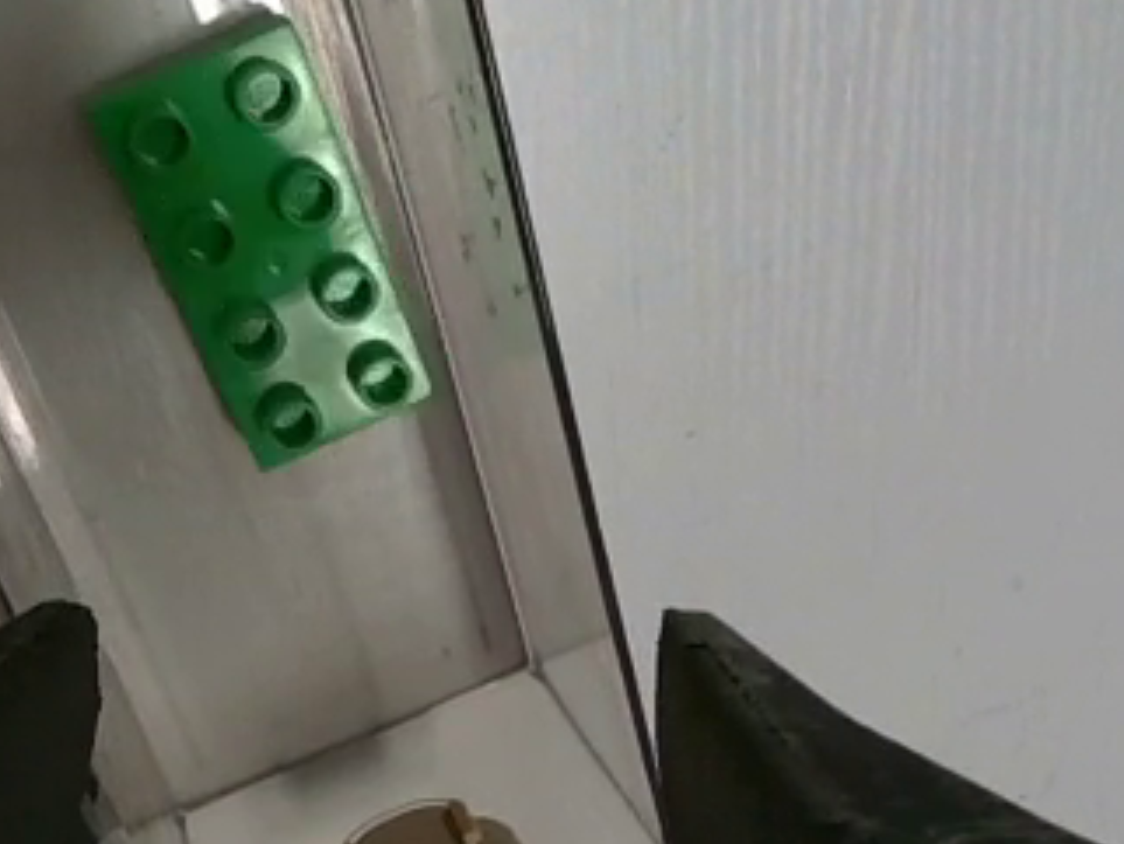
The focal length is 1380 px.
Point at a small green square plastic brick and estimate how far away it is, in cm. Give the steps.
Location: (222, 141)
Endpoints: (182, 53), (348, 432)
Apparent span = √((348 - 182)² + (432 - 53)²) = 414 px
Physical span ≈ 6.4 cm
Depth = focal length · physical span / apparent span = 1380 · 6.4 / 414 = 21.3 cm
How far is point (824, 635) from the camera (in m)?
0.298
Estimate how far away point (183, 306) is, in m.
0.209
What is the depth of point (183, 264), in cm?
20.5
